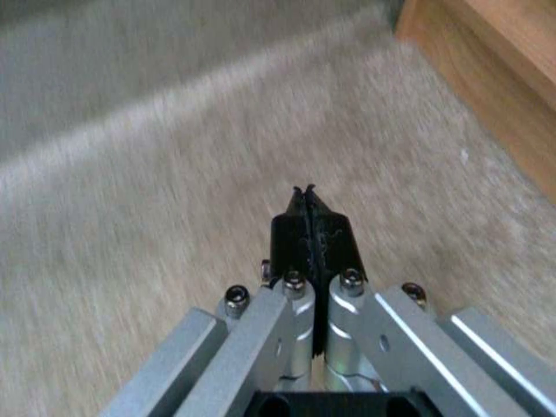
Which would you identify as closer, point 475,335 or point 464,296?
point 475,335

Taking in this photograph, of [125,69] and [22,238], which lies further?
[125,69]

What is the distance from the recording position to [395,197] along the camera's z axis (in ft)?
0.893

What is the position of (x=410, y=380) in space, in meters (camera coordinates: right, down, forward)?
(0.032, 0.032, 0.069)

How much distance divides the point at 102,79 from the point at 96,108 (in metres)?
0.032

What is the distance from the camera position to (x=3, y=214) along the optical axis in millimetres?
264

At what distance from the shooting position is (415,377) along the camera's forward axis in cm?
6.7

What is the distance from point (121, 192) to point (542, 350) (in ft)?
1.231

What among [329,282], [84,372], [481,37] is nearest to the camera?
[329,282]

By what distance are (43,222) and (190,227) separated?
0.137m

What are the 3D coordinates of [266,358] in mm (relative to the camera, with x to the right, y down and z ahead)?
(-3, 28, 70)

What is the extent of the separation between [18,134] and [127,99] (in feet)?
0.368

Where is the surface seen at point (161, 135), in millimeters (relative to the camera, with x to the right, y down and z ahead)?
(-122, -57, 295)

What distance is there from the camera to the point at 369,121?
30.4cm

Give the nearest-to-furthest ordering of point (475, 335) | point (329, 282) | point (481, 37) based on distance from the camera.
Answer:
1. point (475, 335)
2. point (329, 282)
3. point (481, 37)

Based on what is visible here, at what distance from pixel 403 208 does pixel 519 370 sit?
0.713 feet

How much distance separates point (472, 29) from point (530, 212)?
0.145 metres

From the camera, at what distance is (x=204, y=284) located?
0.239m

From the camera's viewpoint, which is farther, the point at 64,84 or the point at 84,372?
the point at 64,84

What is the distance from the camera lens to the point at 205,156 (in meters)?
0.286

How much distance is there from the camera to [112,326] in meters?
0.227

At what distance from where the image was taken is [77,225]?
258mm

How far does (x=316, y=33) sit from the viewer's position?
0.354m
